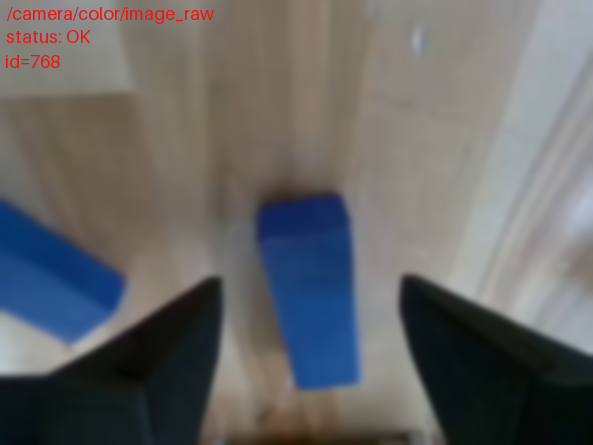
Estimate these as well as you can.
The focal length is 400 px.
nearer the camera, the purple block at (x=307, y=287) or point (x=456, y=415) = point (x=456, y=415)
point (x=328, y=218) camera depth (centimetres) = 10.5
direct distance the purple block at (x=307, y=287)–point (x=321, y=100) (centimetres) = 5.1
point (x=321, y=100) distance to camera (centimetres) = 9.6
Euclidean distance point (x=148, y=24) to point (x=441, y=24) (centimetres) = 6.2
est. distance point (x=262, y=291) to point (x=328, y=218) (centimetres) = 4.6
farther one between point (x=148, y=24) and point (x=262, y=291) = point (x=262, y=291)
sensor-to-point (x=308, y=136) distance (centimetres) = 10.2
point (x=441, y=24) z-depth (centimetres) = 8.7
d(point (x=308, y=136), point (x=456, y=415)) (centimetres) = 7.0
